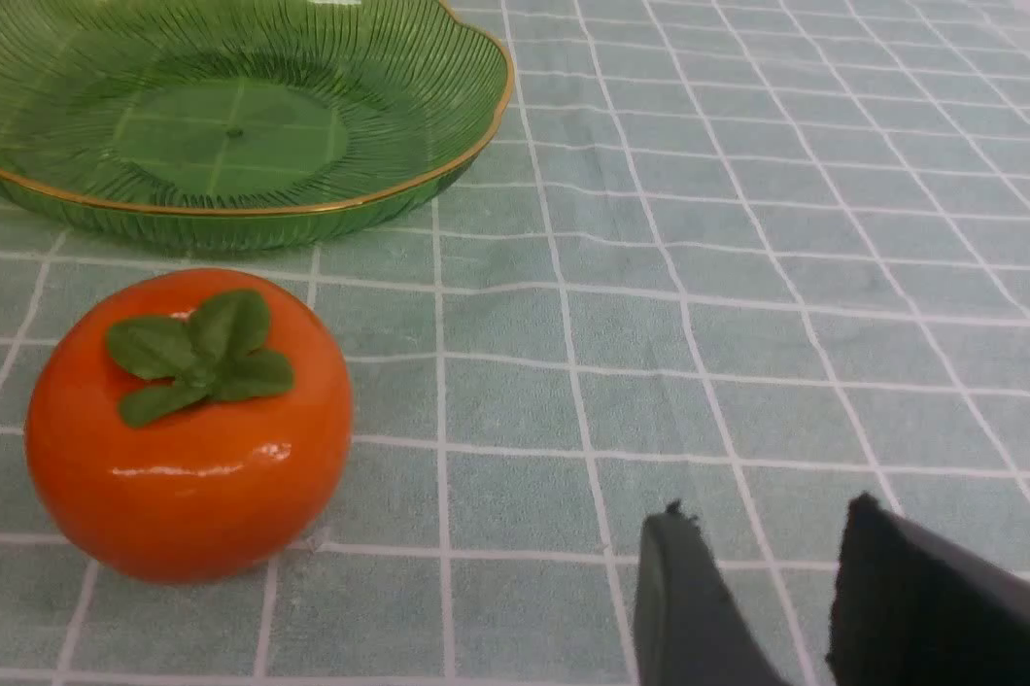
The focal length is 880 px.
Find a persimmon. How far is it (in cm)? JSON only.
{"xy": [189, 437], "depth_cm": 20.4}
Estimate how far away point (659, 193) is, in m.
0.395
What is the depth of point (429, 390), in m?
0.298
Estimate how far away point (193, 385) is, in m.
0.212
